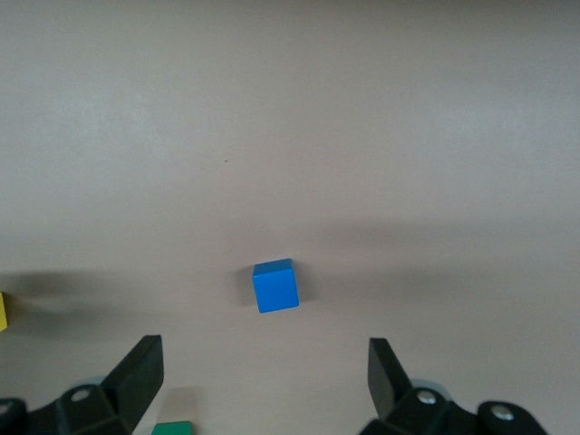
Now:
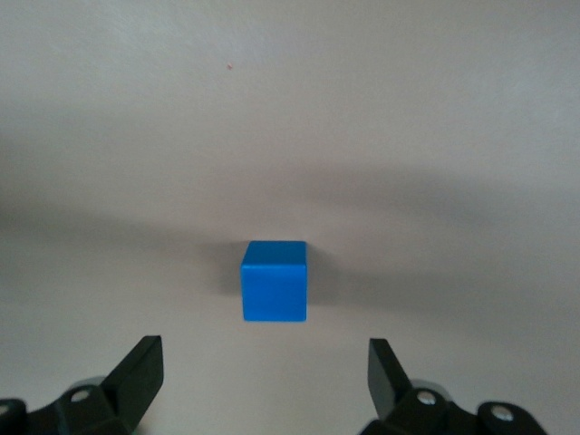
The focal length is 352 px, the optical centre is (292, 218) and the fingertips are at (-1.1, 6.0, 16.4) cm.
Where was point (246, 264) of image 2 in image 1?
[255, 274]
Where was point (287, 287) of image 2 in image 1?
[283, 284]
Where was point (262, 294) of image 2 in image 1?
[268, 291]
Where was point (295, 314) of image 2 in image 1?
[291, 302]
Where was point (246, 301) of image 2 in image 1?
[259, 298]
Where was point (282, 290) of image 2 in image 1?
[280, 287]
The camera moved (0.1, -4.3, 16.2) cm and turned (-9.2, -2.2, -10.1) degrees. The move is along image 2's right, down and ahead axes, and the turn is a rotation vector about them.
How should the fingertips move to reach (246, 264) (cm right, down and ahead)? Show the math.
In image 1: (255, 274)
Lens distortion: small
Corrected for the turn = (255, 274) rotated by (9.2, 2.2, 10.1) degrees = (265, 211)
Disparity in y = 211 - 264 = -53 px
Pixels from centre = 211 - 218 = -7 px
Depth = (focal length * move down - pixels from centre * move ahead) / disparity = (352 * (-4.3) - (-7) * 16.2) / (-53) = (-1513.6 - (-113.4)) / (-53) = -1400.2 / (-53) = 26.4 cm
Right of the camera = (x - centre x) * depth / focal length = (246 - 292) * 26.4 / 352 = -3.4 cm
Down from the camera = (y - centre y) * depth / focal length = (264 - 218) * 26.4 / 352 = 3.4 cm
Offset = (right, down, depth) - fingertips = (-3.4, 3.4, 26.4) - (-1.1, 6.0, 16.4) = (-2.3, -2.6, 10.0) cm
If I closed now, would that point be between the fingertips? no
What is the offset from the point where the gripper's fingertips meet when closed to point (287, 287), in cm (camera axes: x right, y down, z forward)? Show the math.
In image 1: (283, 284)
Lens distortion: small
Corrected for the turn = (283, 284) rotated by (9.2, 2.2, 10.1) degrees = (290, 226)
Disparity in y = 226 - 287 = -61 px
Pixels from centre = 226 - 218 = 8 px
Depth = (focal length * move down - pixels from centre * move ahead) / disparity = (352 * (-4.3) - 8 * 16.2) / (-61) = (-1513.6 - 129.6) / (-61) = -1643.2 / (-61) = 26.9 cm
Right of the camera = (x - centre x) * depth / focal length = (287 - 292) * 26.9 / 352 = -0.4 cm
Down from the camera = (y - centre y) * depth / focal length = (287 - 218) * 26.9 / 352 = 5.3 cm
Offset = (right, down, depth) - fingertips = (-0.4, 5.3, 26.9) - (-1.1, 6.0, 16.4) = (0.7, -0.7, 10.5) cm
If I closed now, would that point be between the fingertips? no
